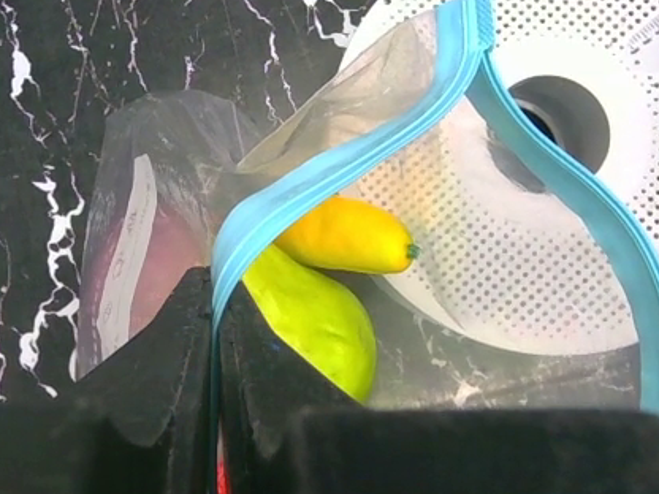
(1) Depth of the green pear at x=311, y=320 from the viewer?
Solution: 27.1 cm.
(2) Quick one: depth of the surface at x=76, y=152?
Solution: 37.5 cm.
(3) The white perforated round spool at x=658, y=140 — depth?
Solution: 32.8 cm.
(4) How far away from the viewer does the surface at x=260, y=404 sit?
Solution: 7.9 cm.
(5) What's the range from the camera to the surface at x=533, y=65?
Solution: 32.6 cm.
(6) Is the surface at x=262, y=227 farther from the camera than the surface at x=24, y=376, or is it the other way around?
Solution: The surface at x=24, y=376.
